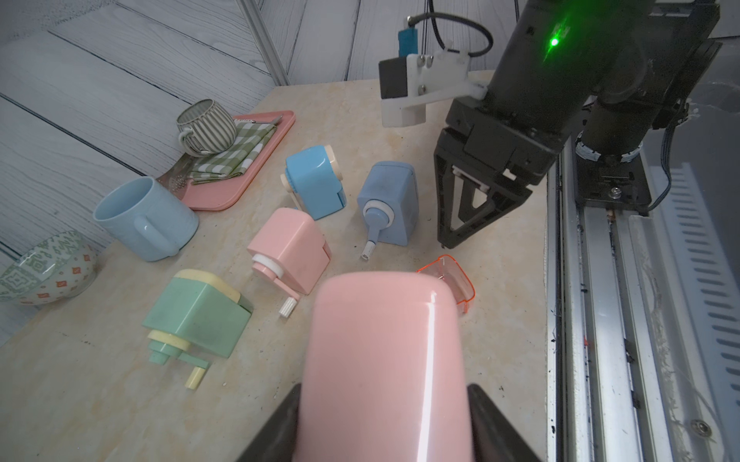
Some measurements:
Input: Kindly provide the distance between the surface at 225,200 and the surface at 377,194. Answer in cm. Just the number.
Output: 32.1
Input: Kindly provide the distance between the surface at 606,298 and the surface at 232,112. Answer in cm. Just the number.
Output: 79.5
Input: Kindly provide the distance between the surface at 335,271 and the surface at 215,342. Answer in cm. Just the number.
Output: 14.0
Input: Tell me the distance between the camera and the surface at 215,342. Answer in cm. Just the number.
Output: 25.8
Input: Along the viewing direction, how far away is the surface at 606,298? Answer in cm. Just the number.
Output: 24.5
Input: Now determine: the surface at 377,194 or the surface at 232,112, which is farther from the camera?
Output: surface at 232,112
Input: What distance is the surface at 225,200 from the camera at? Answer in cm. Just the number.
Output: 45.1
